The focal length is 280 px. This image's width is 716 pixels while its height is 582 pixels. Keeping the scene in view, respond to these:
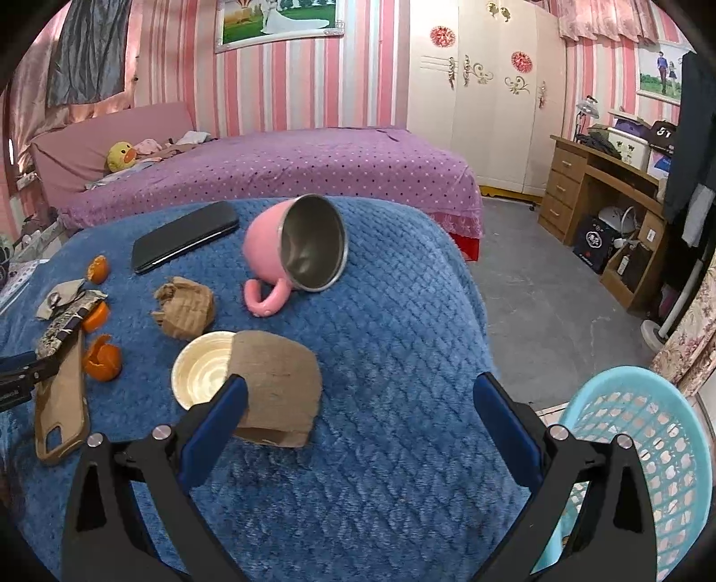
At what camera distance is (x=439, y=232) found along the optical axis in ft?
1.233

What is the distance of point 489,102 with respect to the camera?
1730 millimetres

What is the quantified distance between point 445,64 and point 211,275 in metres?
2.392

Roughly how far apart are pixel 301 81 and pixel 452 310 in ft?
9.536

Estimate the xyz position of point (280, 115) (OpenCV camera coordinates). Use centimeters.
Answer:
(-79.8, -182.1, 230.6)

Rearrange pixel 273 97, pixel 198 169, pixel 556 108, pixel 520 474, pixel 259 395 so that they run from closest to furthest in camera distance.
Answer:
pixel 520 474 → pixel 259 395 → pixel 198 169 → pixel 556 108 → pixel 273 97

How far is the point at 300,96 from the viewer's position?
86.60 inches

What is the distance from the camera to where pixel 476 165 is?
6.877ft

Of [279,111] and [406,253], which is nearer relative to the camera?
[406,253]

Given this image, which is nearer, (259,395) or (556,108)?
(259,395)

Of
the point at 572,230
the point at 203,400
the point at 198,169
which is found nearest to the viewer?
the point at 203,400

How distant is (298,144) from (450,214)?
2.472ft

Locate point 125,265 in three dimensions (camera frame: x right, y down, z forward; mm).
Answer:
(-310, -38, 268)

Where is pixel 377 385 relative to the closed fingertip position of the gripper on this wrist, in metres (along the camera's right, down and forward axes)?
(0.010, 0.018, 0.029)

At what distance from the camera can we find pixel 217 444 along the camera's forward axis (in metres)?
0.074

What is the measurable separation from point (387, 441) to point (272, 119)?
3.023 m

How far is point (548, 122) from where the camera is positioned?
1.753m

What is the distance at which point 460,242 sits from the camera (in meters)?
0.988

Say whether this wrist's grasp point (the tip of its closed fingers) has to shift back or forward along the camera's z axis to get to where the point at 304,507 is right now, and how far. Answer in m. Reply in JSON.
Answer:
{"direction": "back", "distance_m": 0.029}

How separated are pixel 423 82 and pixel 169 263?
89.52 inches

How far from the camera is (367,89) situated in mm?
2187

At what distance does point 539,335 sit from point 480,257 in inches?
22.34

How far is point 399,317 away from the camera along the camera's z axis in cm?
19.9

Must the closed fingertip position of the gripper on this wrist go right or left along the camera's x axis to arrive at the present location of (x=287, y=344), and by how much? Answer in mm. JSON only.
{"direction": "left", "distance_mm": 40}

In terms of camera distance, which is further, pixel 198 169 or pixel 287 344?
pixel 198 169

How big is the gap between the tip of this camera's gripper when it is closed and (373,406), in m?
0.034

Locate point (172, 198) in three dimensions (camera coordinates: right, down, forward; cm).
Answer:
(-72.4, -37.0, 84.5)
